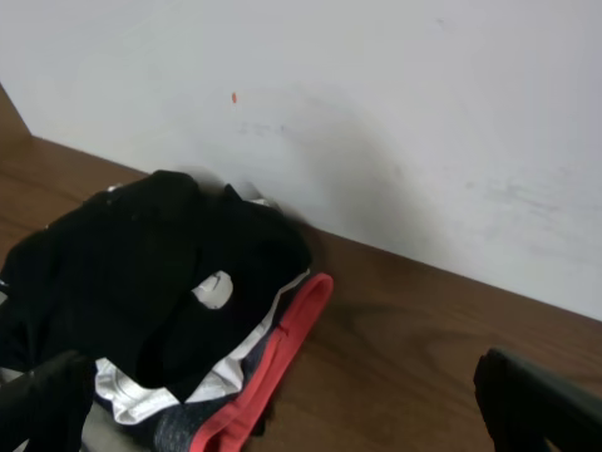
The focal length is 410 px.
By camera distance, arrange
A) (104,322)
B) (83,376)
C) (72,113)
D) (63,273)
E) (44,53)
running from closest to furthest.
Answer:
(83,376) → (104,322) → (63,273) → (44,53) → (72,113)

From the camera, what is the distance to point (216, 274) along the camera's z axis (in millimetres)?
317

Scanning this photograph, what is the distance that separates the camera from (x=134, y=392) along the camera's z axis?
0.946 ft

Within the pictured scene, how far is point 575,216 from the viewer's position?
374 millimetres

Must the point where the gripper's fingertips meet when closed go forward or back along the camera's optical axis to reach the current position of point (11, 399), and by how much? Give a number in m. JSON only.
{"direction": "back", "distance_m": 0.029}

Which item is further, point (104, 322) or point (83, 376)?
point (104, 322)

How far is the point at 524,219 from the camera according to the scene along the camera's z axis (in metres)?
0.40

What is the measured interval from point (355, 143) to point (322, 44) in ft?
0.33

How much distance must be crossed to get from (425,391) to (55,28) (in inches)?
21.09

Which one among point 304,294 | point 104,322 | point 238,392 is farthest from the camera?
point 304,294

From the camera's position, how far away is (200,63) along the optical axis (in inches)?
15.26

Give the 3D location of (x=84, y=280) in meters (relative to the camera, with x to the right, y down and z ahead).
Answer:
(-0.156, 0.039, 0.287)

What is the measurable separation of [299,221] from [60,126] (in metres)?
0.35

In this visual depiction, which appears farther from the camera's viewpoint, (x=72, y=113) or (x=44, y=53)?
(x=72, y=113)

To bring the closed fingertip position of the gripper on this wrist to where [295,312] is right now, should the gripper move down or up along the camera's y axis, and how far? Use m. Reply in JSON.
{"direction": "down", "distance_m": 0.045}

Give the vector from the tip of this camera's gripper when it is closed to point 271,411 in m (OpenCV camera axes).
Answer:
(-0.025, 0.145, 0.297)

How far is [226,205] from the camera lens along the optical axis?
1.180 ft

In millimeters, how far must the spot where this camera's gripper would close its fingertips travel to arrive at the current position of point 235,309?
223

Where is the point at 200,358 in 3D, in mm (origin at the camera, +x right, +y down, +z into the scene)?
(-72, 94, 287)

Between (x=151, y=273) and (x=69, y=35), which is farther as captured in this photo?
(x=69, y=35)

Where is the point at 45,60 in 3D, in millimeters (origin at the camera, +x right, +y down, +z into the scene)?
(-296, -191, 457)

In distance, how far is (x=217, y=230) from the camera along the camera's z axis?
332 millimetres

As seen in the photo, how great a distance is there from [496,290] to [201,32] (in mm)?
423

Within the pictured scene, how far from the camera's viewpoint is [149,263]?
303mm

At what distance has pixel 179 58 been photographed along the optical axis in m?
0.39

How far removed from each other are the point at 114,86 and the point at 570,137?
1.469ft

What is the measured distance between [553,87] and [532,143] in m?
0.05
